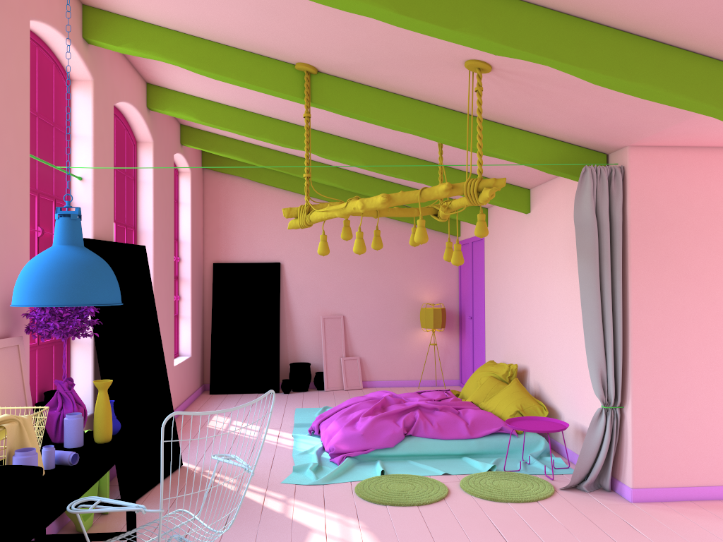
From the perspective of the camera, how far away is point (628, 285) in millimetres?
5170

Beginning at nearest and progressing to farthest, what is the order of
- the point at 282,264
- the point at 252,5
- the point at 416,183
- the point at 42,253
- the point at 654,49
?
the point at 42,253 → the point at 654,49 → the point at 252,5 → the point at 416,183 → the point at 282,264

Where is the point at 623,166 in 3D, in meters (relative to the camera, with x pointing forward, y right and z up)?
(5.24, 2.19, 0.94)

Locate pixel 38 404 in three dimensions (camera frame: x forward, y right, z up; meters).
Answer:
(4.60, -2.37, -0.93)

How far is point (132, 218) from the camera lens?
7344mm

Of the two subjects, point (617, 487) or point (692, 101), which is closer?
point (692, 101)

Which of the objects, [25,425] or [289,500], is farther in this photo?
[289,500]

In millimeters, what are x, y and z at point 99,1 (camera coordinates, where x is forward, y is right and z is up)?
(5017, -2096, 2216)

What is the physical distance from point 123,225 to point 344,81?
3.17 metres

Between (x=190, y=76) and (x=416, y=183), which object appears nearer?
(x=190, y=76)

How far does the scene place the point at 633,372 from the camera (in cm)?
515

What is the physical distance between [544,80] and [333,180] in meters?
5.10

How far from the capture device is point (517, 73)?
14.2 ft

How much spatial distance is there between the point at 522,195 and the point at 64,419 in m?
5.55

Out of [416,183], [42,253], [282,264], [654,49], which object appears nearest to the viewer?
[42,253]

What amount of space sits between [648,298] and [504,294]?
3382mm

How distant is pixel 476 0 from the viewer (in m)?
3.35

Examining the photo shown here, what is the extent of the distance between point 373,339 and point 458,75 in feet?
22.7

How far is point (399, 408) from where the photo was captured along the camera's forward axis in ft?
21.9

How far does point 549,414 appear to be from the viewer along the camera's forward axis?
691cm

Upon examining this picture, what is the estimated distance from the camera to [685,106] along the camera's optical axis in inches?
139

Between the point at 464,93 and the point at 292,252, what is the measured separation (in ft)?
21.0

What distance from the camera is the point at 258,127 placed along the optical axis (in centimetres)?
726
